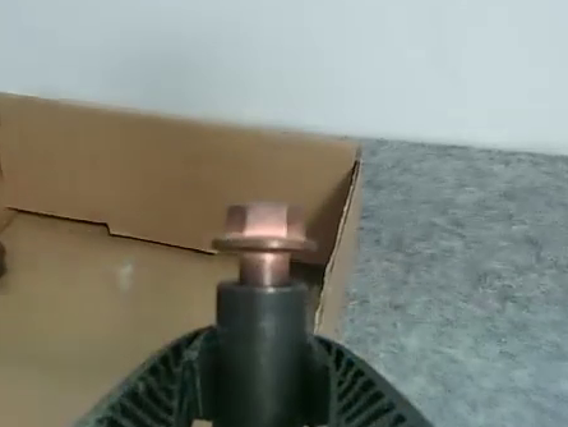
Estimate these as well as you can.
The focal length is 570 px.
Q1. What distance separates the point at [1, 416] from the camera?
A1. 19.3 centimetres

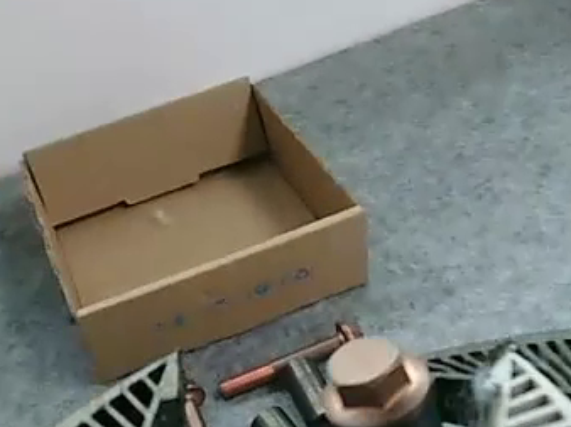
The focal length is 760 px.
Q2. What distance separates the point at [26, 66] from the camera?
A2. 49.6 centimetres

